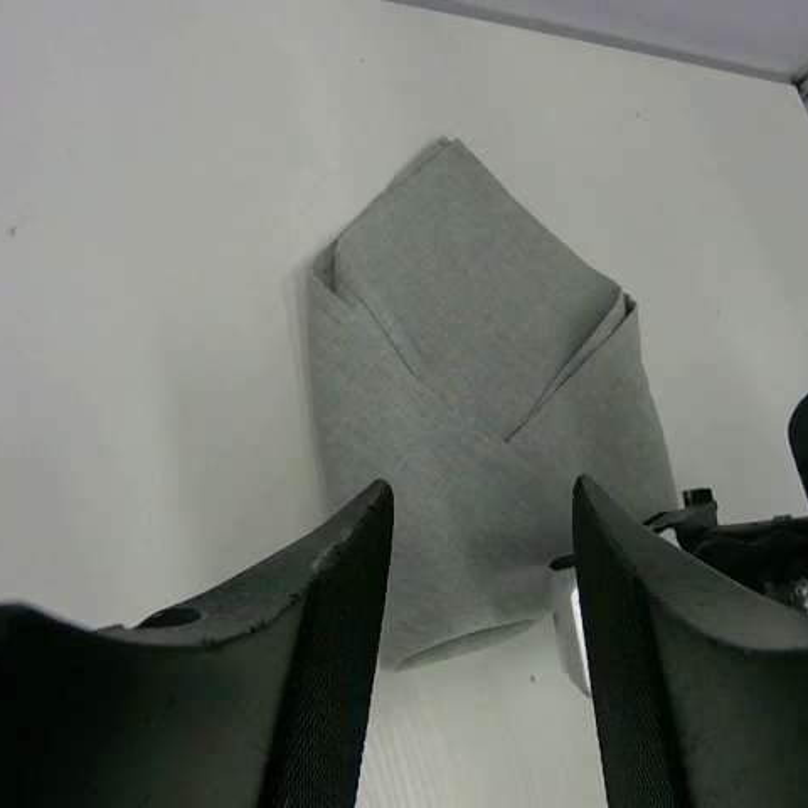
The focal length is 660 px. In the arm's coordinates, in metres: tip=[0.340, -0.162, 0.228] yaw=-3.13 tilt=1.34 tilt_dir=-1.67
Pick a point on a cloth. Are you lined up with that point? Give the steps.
Cloth: at (480, 379)
Spot straight below the gripper: (291, 610)
Offset right in the image ≈ 0.101 m
Offset up in the image ≈ 0.147 m
Image right, in the arm's axes = (cos(yaw), sin(yaw)) = (cos(-3.13), sin(-3.13)) = (-1.000, -0.012)
Image up, in the arm's axes = (-sin(yaw), cos(yaw)) = (0.012, -1.000)
Move = offset right × image right + offset up × image up = 0.101 × (-1.000, -0.012) + 0.147 × (0.012, -1.000) = (-0.099, -0.148) m
Goal = tip + move = (0.340, -0.162) + (-0.099, -0.148) = (0.241, -0.310) m
Distance to move = √((-0.099)² + (-0.148)²) = 0.178 m
Lined up (within 0.02 m)? 0.178 ≥ 0.02, so no
